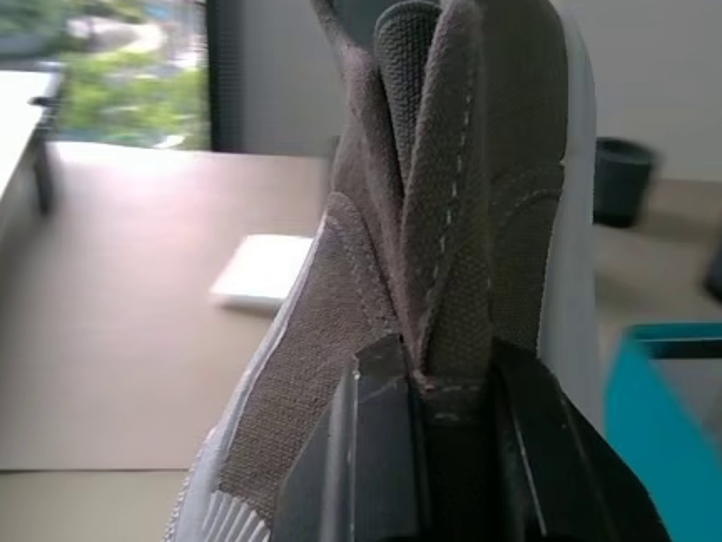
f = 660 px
So which is further, the spot at <517, 174> or the grey shoe at <415, 223>? Answer in a sentence.
Answer: Comparing the spot at <517, 174> with the grey shoe at <415, 223>, the object at greater depth is the spot at <517, 174>.
Let me know whether the spot at <582, 338> is farther from the camera than 150 millimetres.
Answer: no
Compare the spot at <557, 61> with the spot at <4, 470>: which one is closer to the camera? Answer in a sentence.
Answer: Comparing the spot at <557, 61> and the spot at <4, 470>, the smaller distance from the camera belongs to the spot at <557, 61>.
So is the spot at <410, 270> further from the camera than 170 millimetres, would you say?
Answer: no
Find the distance between the spot at <473, 268> and the camera. I need it in mm. Answer in a sentence.
Answer: As far as I can tell, the spot at <473, 268> is 82 millimetres from the camera.
Work out how far the grey shoe at <415, 223> is from the spot at <473, 268>. I need it in mm. Answer in a sentence.
Answer: distance from the grey shoe at <415, 223> to the spot at <473, 268> is roughly 9 millimetres
How far from the camera would you say the spot at <79, 470> is in mm? Answer in a sentence.
Answer: From the lens, the spot at <79, 470> is about 291 millimetres away.
